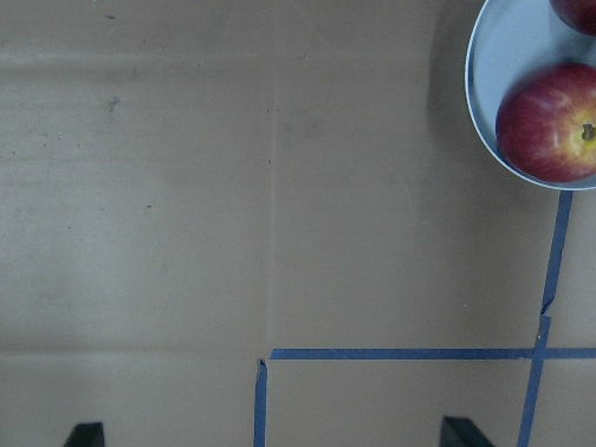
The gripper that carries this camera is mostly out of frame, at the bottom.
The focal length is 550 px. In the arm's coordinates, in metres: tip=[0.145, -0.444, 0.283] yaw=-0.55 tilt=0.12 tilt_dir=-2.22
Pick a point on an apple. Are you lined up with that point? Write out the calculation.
Apple: pixel (550, 117)
Going straight down, the gripper lands at: (248, 235)
Error right in the image ≈ 0.192 m
Error up in the image ≈ 0.088 m
Image right, in the arm's axes = (cos(yaw), sin(yaw)) = (cos(-0.55), sin(-0.55)) = (0.853, -0.523)
Image up, in the arm's axes = (-sin(yaw), cos(yaw)) = (0.523, 0.853)
Move = error right × image right + error up × image up = 0.192 × (0.853, -0.523) + 0.088 × (0.523, 0.853) = (0.210, -0.025) m
Target = tip + move = (0.145, -0.444) + (0.210, -0.025) = (0.355, -0.469) m
Distance to move = √(0.210² + (-0.025)²) = 0.211 m
Lined up (within 0.02 m)? 0.211 ≥ 0.02, so no
